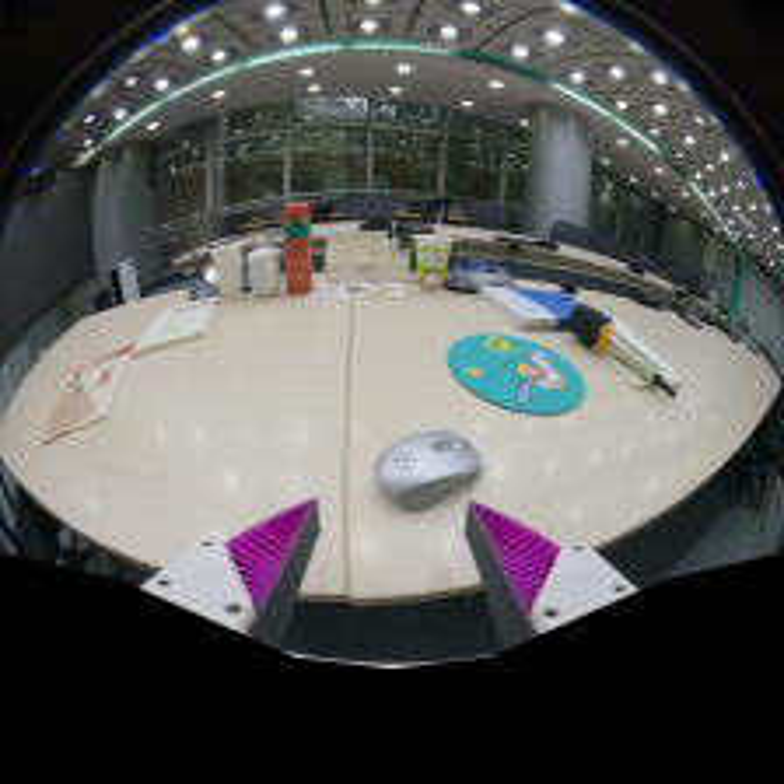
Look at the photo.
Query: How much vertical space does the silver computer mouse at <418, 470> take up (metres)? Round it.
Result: 0.03
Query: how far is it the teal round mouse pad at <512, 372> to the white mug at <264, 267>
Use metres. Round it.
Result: 0.57
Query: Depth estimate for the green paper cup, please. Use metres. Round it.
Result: 0.64
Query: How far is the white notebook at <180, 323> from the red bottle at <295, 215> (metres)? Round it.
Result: 0.35
